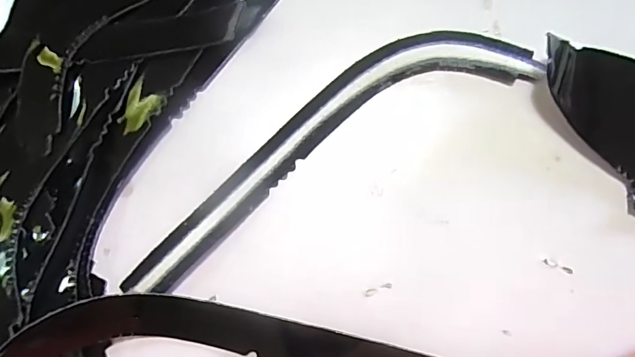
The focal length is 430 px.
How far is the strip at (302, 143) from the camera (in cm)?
19.0
